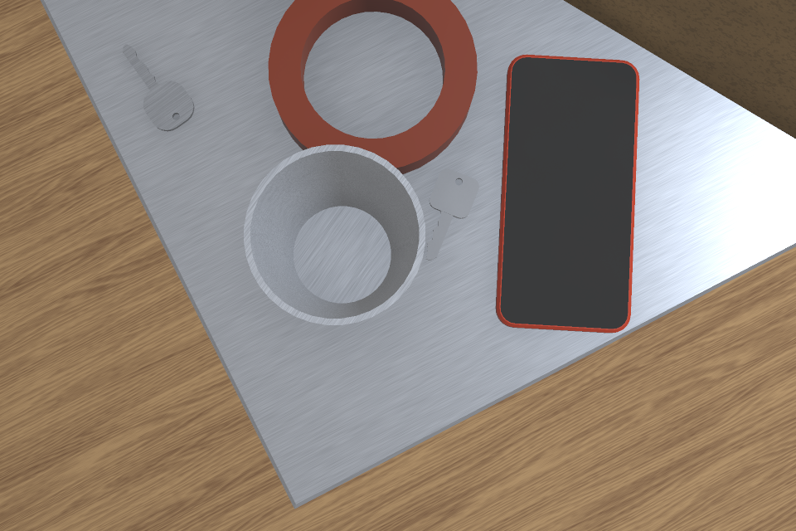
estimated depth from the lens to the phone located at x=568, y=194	23.6 inches
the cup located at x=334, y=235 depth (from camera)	23.6 inches
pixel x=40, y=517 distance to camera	51.4 inches
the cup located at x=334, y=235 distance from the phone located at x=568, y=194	5.0 inches
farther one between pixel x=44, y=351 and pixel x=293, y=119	Pixel x=44, y=351
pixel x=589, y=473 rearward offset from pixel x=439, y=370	28.3 inches
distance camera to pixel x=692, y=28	22.0 inches
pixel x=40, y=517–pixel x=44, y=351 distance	7.6 inches
